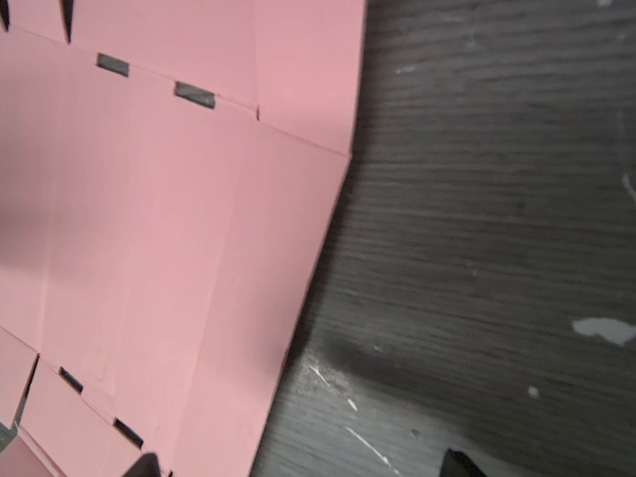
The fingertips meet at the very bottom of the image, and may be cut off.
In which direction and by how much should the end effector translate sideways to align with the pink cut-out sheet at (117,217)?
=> That's 7.5 cm left.
